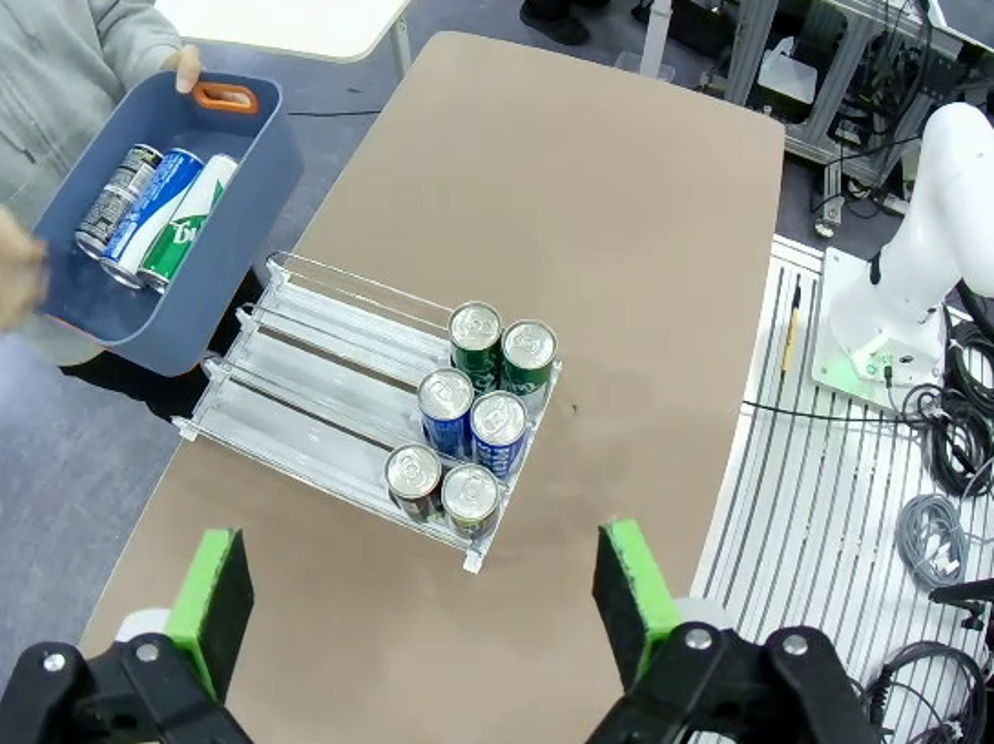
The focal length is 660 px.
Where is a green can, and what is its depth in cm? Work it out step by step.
Pixel: (476, 323)
Edges: (451, 347), (500, 347)
Size in pixels = 500 - 451 = 49 px
Physical size ~ 4.6 cm
Distance = focal length * physical size / size in pixels = 660 * 4.6 / 49 = 62.0 cm
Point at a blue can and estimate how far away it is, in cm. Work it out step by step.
Pixel: (447, 391)
Edges: (422, 413), (467, 413)
Size in pixels = 467 - 422 = 45 px
Physical size ~ 4.1 cm
Distance = focal length * physical size / size in pixels = 660 * 4.1 / 45 = 60.1 cm
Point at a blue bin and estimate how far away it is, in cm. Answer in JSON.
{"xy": [103, 314], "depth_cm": 61.0}
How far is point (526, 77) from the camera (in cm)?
96.5
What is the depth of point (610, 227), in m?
0.825
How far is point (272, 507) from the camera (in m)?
0.695
